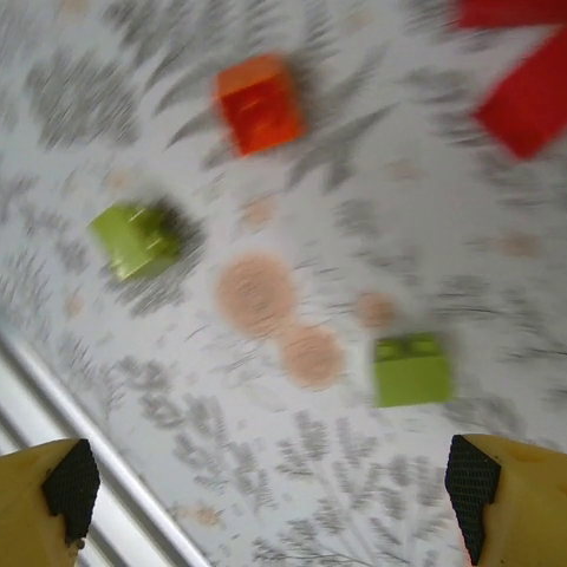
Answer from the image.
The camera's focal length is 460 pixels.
Q: Is it wrong to say the light green lego at pixel <411, 365> isn't to the right of the orange lego at pixel <256, 99>?
A: Yes.
Q: Reading across the image the way English is read, which one comes earlier, the light green lego at pixel <411, 365> or the orange lego at pixel <256, 99>?
A: The orange lego.
Q: Discarding the one that sits lower in the picture, which of the light green lego at pixel <411, 365> or the orange lego at pixel <256, 99> is kept?
A: The orange lego.
